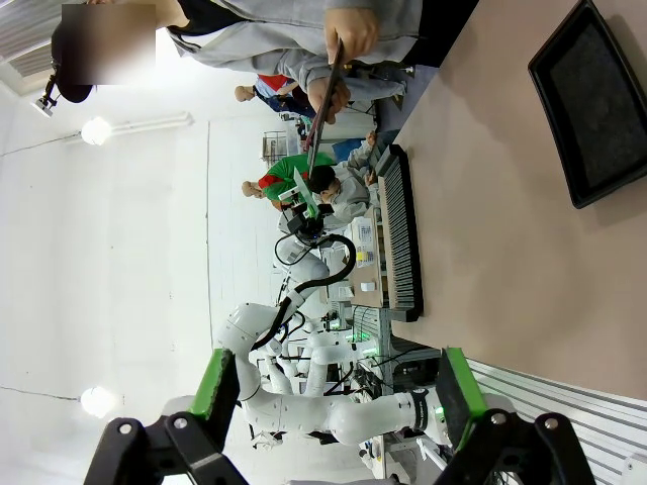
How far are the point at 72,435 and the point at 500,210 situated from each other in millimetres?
6453

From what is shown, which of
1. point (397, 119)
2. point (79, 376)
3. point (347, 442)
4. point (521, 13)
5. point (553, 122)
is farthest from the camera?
point (79, 376)

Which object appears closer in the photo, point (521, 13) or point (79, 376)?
point (521, 13)

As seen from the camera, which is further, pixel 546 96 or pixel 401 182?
pixel 401 182

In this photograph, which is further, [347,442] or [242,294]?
[242,294]

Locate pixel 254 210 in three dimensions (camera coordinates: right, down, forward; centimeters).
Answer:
(-108.7, -61.2, 551.3)

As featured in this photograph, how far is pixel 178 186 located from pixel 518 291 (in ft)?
18.535

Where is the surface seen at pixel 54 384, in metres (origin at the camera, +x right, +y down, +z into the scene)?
(-4.221, 2.087, 4.284)

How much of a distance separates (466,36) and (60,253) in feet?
20.576

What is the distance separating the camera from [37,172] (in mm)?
4566

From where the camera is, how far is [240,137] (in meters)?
5.633

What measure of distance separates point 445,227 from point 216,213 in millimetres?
5081

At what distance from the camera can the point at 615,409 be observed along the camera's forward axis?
1.164 ft

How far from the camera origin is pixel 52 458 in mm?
3484

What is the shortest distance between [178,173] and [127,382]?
3.403 metres

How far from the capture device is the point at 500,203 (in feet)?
1.716

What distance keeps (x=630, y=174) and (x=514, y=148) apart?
0.244 meters

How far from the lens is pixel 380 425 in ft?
3.126

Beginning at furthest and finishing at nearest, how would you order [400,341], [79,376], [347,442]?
1. [79,376]
2. [400,341]
3. [347,442]

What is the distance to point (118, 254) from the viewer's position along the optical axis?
508.6cm

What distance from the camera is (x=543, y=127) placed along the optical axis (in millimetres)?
395

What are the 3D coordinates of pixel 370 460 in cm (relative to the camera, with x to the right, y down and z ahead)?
(30.5, 141.3, 216.9)

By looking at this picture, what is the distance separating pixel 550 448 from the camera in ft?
0.250
